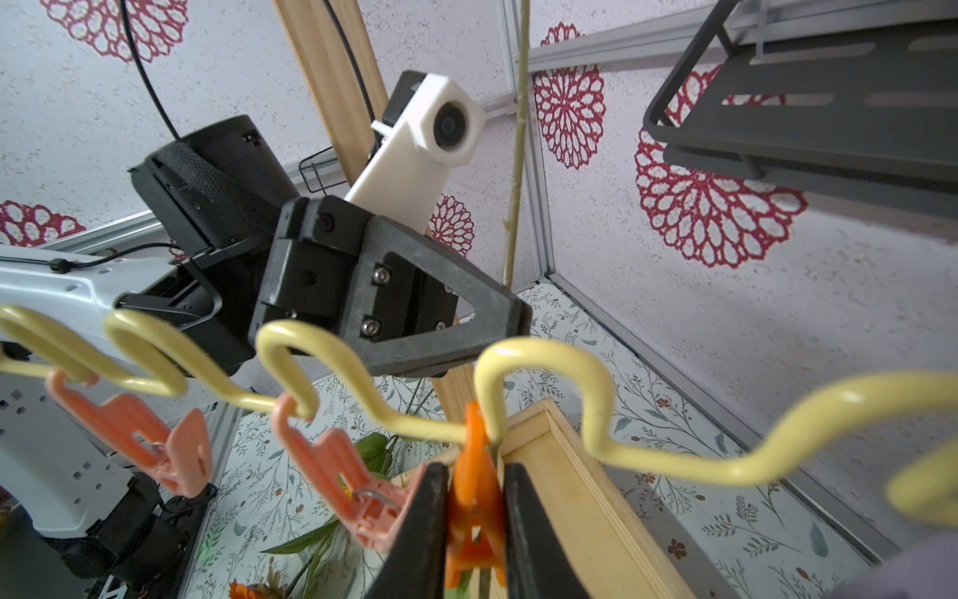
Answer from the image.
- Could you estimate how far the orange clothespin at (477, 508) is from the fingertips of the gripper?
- It measures 0.019 m.
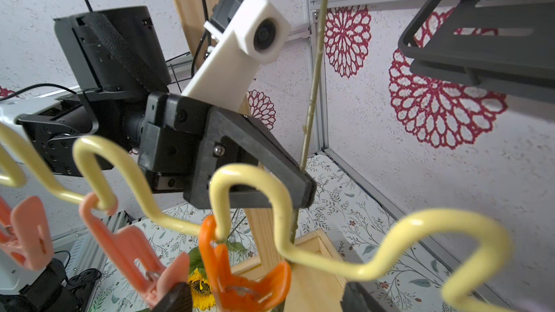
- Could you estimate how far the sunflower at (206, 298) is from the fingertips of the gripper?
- It measures 0.419 m.
